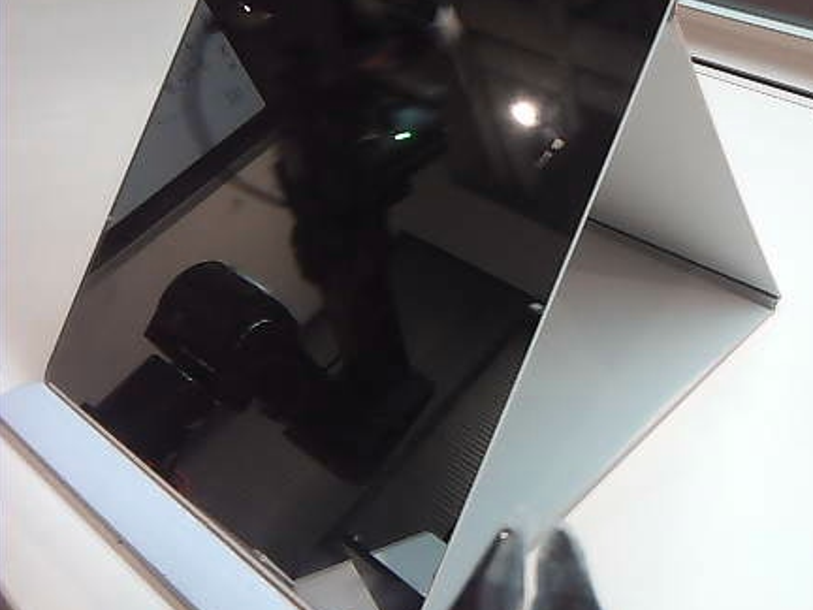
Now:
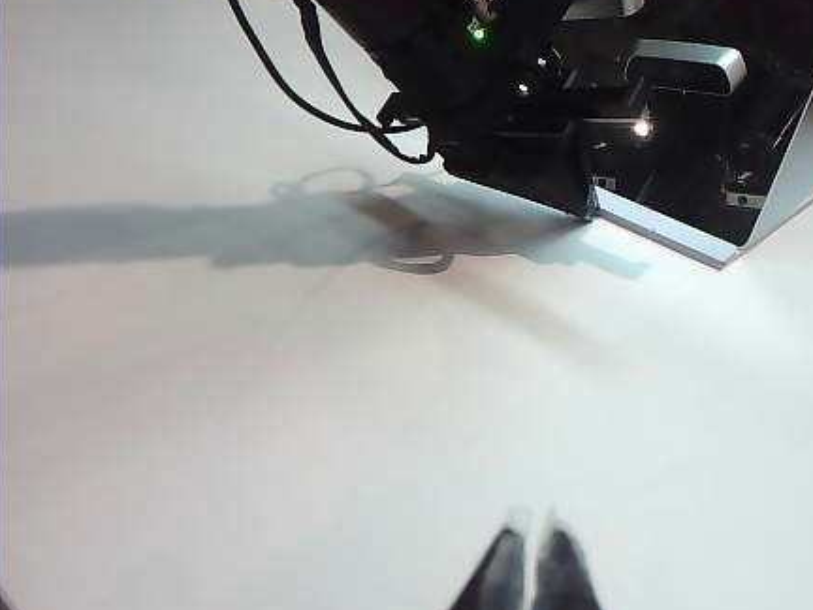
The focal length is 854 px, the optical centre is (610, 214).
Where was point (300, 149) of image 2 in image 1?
hidden
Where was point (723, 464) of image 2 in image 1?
[726, 479]
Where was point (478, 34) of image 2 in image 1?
moved
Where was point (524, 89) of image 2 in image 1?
moved
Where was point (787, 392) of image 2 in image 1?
[789, 405]
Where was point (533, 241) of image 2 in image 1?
hidden
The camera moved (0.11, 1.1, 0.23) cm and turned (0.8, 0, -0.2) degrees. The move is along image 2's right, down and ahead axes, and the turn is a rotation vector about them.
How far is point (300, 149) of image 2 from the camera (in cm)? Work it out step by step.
In image 1: hidden, so can't triangulate
Depth by eye: about 53.3 cm
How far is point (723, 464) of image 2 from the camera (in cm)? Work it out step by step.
In image 1: (726, 479)
Lens distortion: small
With the camera's turn undone = (726, 479) rotated by (-0.8, 0, 0.2) degrees = (726, 493)
Shift in y = 493 - 464 = 29 px
Pixels from centre = 493 - 214 = 279 px
Depth = (focal length * move down - pixels from centre * move ahead) / shift = (854 * 1.1 - 279 * 0.23) / 29 = (939.4 - 64.17) / 29 = 875.23 / 29 = 30.2 cm
